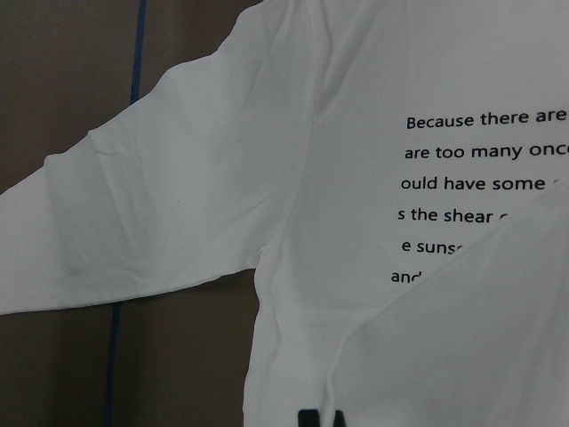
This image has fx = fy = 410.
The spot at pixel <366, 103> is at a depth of 321 mm.
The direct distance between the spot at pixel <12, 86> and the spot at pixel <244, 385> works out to 470 mm.
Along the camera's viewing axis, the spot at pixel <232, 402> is 333 mm out.
